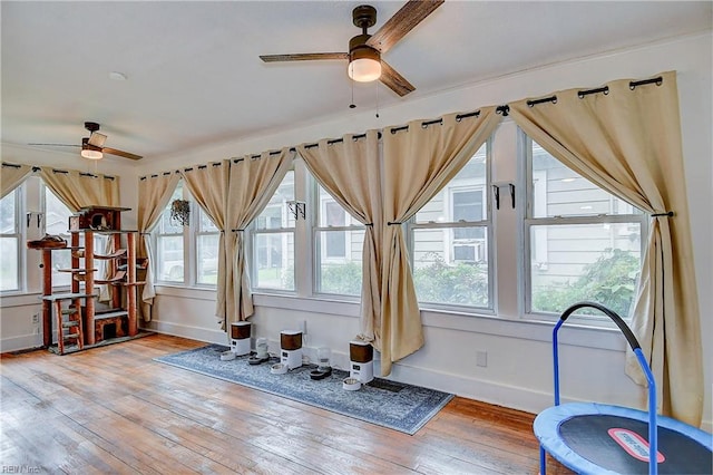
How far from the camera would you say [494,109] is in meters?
3.17

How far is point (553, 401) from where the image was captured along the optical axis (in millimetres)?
2926

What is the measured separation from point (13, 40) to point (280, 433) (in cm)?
315

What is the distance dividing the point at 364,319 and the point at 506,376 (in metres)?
1.32

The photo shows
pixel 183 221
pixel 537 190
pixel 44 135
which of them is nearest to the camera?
pixel 537 190

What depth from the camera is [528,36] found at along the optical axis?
255cm

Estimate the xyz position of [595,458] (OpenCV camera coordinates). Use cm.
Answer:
(115, 107, 186)

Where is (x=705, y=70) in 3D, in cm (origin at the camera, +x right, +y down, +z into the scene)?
(226, -108, 249)

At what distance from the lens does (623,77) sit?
2715 mm

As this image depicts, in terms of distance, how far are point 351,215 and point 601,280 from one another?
2.28m

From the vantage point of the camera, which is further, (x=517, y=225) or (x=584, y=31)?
(x=517, y=225)

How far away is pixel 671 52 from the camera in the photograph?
257 centimetres

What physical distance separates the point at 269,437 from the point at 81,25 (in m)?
2.90

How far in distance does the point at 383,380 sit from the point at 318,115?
2.75 meters

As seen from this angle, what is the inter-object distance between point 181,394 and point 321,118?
9.87 ft

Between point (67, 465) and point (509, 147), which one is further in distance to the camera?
point (509, 147)

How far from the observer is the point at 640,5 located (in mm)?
2213

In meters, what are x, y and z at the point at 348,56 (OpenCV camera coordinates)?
(-0.05, -1.04, 2.21)

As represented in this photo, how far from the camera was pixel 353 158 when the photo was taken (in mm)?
3895

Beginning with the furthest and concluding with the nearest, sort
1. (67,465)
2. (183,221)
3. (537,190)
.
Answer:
(183,221)
(537,190)
(67,465)

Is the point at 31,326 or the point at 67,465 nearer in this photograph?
the point at 67,465

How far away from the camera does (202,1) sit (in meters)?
2.12

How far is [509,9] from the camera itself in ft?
7.38
